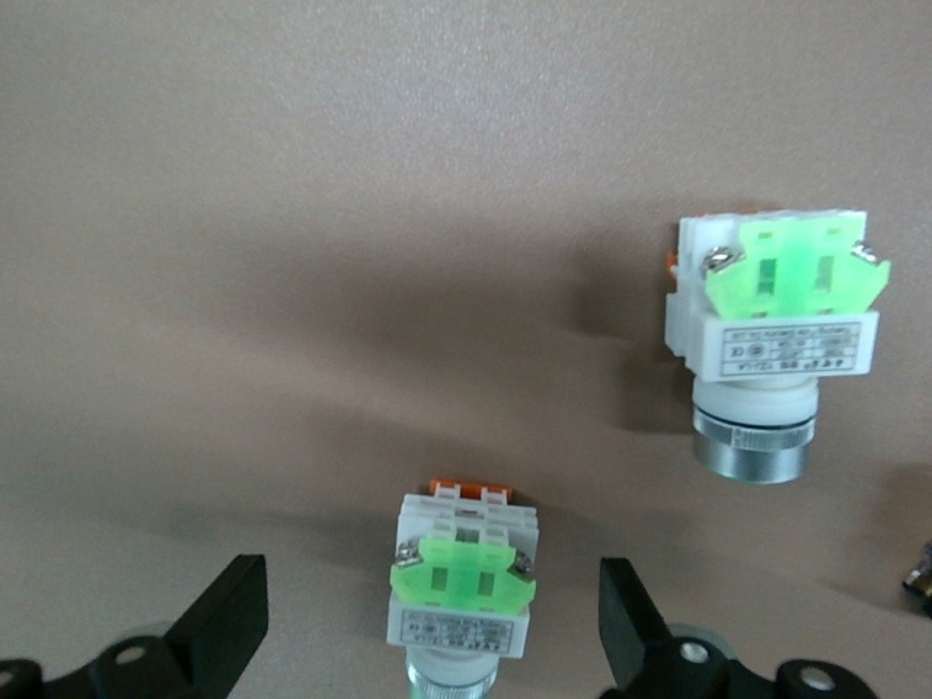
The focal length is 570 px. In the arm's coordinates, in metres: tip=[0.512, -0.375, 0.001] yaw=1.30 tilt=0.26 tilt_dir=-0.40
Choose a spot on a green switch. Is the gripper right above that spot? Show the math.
Green switch: at (460, 580)
Going straight down, the gripper lands at: (435, 569)
Error right in the image ~ 0.009 m
Error up in the image ~ 0.012 m
Image right, in the arm's axes = (cos(yaw), sin(yaw)) = (cos(1.30), sin(1.30)) = (0.267, 0.964)
Image up, in the arm's axes = (-sin(yaw), cos(yaw)) = (-0.964, 0.267)
Move = error right * image right + error up * image up = 0.009 * (0.267, 0.964) + 0.012 * (-0.964, 0.267) = (-0.009, 0.012) m
Goal = tip + move = (0.512, -0.375) + (-0.009, 0.012) = (0.503, -0.363) m
Length of the move = sqrt((-0.009)**2 + 0.012**2) = 0.015 m
Lined up (within 0.02 m)? 0.015 < 0.02, so yes
